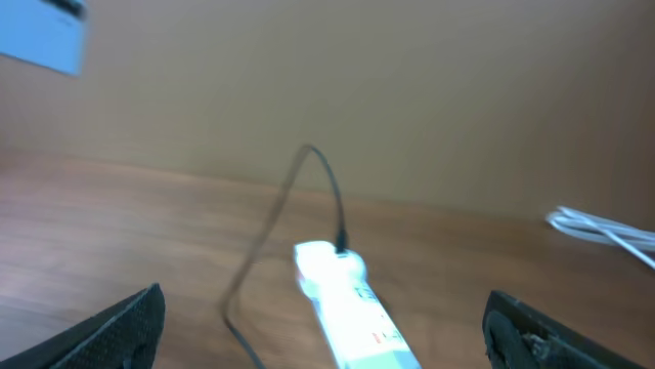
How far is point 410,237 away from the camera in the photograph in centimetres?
52.3

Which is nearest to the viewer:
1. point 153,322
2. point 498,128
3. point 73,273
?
point 153,322

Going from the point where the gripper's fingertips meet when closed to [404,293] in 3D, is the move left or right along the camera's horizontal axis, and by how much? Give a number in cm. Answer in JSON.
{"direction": "right", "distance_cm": 9.8}

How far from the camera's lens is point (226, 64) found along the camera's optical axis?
0.605m

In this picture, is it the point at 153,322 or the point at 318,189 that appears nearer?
the point at 153,322

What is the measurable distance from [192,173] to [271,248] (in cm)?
32.7

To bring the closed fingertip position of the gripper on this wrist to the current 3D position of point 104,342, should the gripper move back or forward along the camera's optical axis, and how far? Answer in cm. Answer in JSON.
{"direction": "back", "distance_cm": 2.5}

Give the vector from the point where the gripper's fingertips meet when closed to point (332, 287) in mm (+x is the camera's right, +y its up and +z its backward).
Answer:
(8, -72, -248)

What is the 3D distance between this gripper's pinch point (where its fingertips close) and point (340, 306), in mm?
258

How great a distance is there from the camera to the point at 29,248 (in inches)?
16.78

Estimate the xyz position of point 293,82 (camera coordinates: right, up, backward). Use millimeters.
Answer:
(-56, 182, -598)

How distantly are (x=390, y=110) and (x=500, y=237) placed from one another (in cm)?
28.2

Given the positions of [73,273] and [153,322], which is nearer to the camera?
[153,322]

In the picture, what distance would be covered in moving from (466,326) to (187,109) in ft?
1.958

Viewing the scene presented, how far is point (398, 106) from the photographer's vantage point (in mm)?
581

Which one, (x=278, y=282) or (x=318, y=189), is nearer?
(x=278, y=282)

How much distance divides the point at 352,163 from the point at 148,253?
0.373 metres

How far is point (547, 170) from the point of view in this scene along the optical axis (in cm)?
58.0

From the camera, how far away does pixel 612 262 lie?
498 millimetres

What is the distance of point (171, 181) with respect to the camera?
0.652 m

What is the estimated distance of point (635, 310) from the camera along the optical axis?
0.403 m

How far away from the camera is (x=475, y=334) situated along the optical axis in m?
0.348

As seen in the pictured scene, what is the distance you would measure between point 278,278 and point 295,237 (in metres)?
0.096

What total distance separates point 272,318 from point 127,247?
0.779 ft

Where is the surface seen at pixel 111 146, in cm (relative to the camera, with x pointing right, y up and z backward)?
(-46.3, 8.1, -71.5)

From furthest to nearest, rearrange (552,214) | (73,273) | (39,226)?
(552,214), (39,226), (73,273)

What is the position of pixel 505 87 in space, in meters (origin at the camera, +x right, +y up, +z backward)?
(0.296, 0.157, -0.541)
